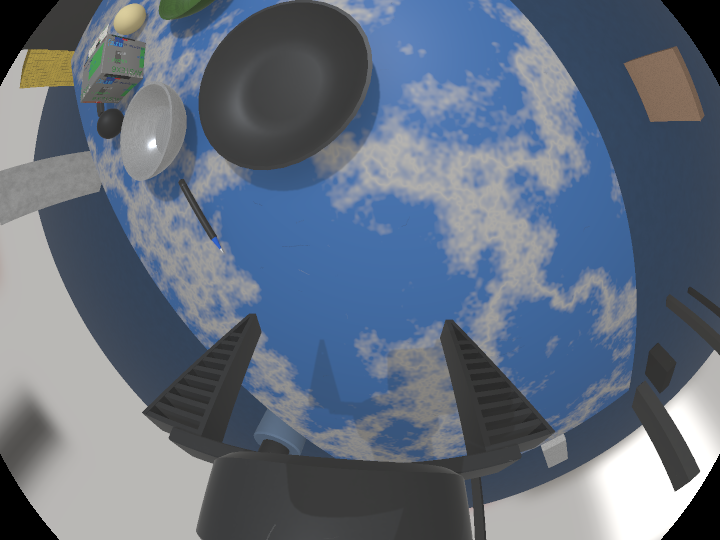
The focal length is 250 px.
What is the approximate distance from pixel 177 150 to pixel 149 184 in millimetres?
93

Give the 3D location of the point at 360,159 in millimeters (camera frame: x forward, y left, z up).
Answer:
(182, 0, 86)

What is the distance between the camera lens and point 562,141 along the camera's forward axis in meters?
0.14

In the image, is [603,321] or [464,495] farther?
[603,321]

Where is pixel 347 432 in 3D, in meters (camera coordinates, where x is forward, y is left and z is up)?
(0.319, 0.019, -0.241)

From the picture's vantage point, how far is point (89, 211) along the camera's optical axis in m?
1.30

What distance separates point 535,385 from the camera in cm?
23.9

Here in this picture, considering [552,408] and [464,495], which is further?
[552,408]

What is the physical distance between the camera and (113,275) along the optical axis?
1.49 metres

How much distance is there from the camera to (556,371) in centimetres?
22.7

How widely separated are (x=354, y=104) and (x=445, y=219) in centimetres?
11.1

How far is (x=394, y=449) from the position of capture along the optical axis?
0.32 metres

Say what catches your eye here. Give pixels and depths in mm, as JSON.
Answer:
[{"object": "pen", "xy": [199, 213], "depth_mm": 215}, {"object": "bowl", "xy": [284, 84], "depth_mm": 161}, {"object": "ball", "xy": [115, 126], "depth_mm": 172}]

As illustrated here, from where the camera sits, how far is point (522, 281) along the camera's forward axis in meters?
0.20

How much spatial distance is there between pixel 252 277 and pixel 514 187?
0.836 ft

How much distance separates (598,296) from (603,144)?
157mm

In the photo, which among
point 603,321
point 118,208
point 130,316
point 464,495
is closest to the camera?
point 464,495

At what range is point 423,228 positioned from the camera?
0.20 m
